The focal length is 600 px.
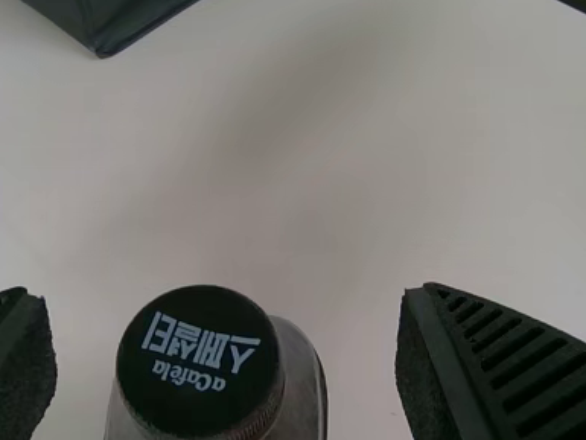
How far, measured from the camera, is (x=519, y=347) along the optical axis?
0.100m

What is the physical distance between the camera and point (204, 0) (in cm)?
46.1

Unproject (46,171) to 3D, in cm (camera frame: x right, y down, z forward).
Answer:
(-15.6, -3.1, 36.9)

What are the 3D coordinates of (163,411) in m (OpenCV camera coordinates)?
(-0.029, 0.043, 0.130)

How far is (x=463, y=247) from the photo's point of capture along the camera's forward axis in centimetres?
35.0

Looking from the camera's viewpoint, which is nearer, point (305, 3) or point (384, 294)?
point (384, 294)

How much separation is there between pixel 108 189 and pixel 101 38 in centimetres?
12.4

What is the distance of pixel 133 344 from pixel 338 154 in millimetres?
265

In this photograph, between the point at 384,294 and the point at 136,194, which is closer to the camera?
the point at 384,294

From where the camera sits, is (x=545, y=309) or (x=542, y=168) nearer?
(x=545, y=309)

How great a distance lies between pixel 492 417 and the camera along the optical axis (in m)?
0.083

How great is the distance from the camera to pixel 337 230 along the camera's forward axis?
35.3 centimetres

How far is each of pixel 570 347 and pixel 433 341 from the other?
0.021 meters

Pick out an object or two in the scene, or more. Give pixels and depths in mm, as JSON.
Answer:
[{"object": "bottle", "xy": [218, 411], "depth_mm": 130}]

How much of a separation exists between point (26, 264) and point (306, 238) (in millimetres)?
162

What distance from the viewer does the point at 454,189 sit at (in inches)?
14.66

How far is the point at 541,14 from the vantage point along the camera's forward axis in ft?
1.520

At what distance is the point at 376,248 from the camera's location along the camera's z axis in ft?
1.140
